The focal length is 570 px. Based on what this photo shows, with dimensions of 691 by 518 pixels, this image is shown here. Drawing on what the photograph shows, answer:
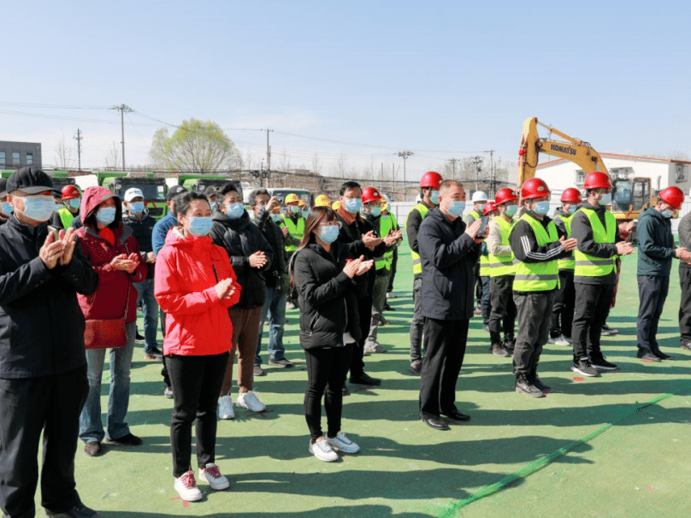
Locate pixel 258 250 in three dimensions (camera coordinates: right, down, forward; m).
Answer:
(-0.74, -0.07, 4.84)

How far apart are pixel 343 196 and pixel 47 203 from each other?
10.0ft

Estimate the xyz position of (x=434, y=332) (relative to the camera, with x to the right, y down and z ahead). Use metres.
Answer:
(0.69, 0.56, 4.38)

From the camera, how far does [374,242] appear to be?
487 cm

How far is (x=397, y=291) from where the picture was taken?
38.5ft

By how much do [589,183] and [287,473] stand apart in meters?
4.19

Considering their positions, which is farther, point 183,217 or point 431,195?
point 431,195

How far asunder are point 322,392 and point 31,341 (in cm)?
180

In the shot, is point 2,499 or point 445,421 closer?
point 2,499

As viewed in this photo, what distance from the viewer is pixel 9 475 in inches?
108

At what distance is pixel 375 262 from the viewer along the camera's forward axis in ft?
21.5

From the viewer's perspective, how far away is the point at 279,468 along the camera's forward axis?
370cm

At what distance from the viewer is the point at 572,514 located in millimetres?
3138

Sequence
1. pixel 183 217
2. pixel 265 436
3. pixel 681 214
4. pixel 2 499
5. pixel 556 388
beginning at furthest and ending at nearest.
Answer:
pixel 681 214 → pixel 556 388 → pixel 265 436 → pixel 183 217 → pixel 2 499

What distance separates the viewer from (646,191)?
977 inches

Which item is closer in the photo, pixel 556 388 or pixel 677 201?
pixel 556 388

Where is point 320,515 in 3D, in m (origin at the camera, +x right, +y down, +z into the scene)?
(-0.14, 1.40, 3.11)

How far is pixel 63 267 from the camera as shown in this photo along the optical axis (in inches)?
108

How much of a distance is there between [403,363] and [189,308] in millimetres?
3574

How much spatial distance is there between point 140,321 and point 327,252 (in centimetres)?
606

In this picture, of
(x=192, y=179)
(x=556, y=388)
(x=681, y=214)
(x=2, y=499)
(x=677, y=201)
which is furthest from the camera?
(x=681, y=214)

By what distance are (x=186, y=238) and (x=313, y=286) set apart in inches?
34.3

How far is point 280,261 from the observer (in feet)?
18.8
